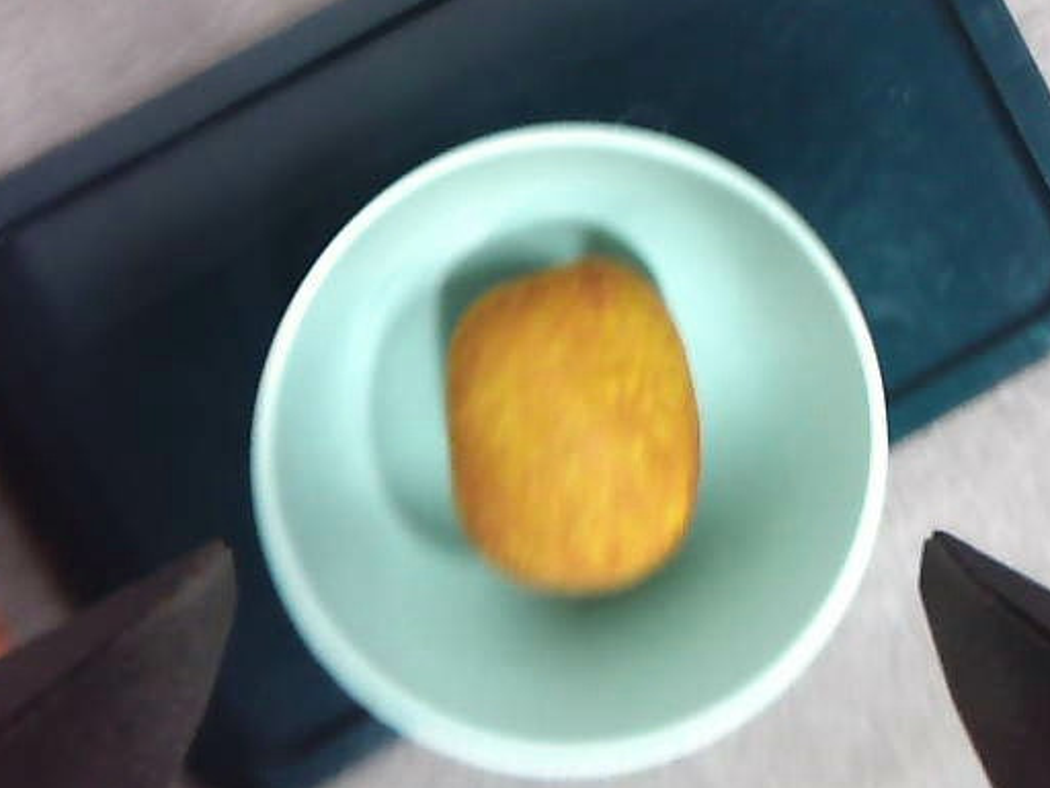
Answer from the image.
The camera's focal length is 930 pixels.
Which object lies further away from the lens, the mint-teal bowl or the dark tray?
dark tray
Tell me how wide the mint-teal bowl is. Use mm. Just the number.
124
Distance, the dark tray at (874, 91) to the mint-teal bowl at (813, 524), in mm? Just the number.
113
